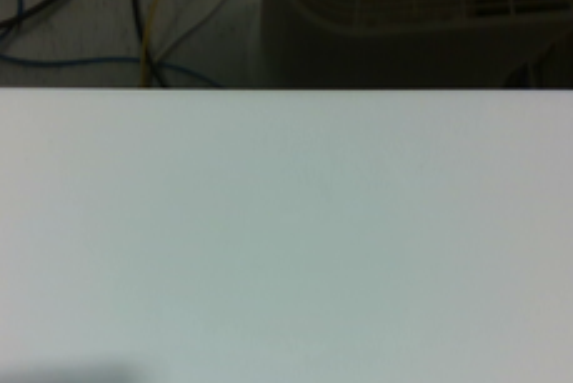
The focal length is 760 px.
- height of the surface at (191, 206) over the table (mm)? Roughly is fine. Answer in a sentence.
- Its height is 0 mm.
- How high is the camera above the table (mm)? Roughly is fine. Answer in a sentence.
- It's 306 mm up.
